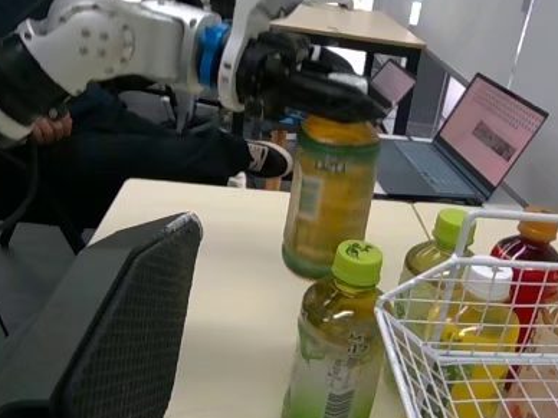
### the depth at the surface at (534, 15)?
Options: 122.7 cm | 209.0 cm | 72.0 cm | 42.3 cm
122.7 cm

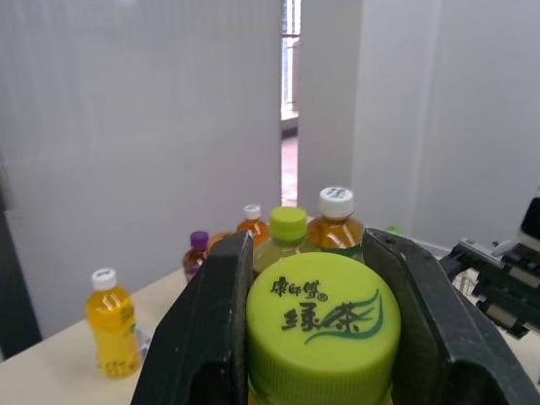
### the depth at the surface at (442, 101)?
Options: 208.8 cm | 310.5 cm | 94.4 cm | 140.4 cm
94.4 cm

